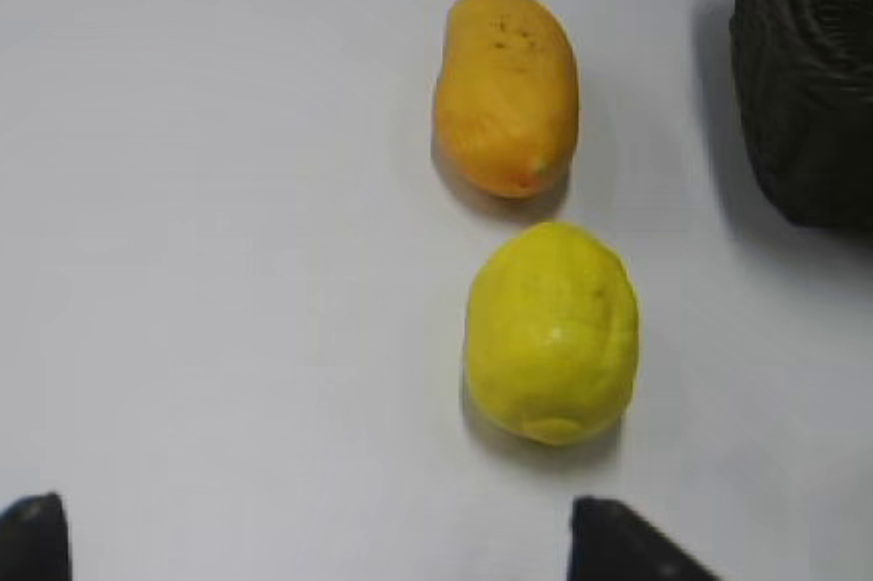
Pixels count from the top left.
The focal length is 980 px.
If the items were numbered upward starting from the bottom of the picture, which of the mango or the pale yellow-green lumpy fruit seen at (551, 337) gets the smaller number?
the pale yellow-green lumpy fruit
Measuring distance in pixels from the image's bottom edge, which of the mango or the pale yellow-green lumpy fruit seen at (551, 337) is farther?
the mango
